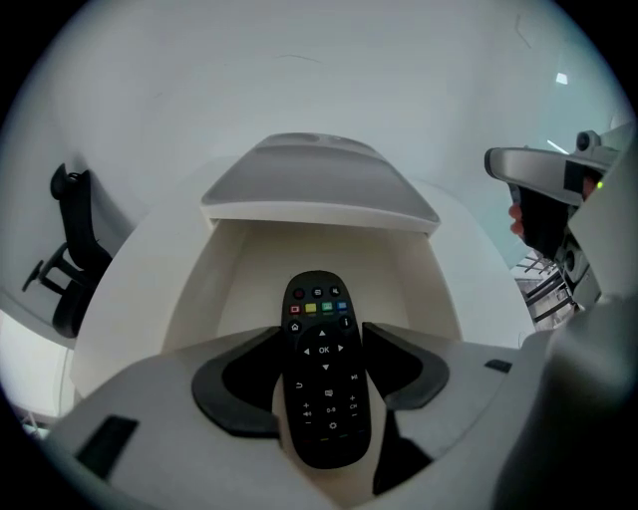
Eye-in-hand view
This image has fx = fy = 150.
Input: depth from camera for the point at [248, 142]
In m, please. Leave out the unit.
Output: 0.351
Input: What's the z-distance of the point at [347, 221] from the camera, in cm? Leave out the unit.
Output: 9.8
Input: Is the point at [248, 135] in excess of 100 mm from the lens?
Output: yes
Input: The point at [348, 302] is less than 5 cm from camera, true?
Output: no
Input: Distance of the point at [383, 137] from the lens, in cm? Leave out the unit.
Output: 33.3
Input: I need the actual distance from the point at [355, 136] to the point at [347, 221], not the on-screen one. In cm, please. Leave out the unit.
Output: 38.8
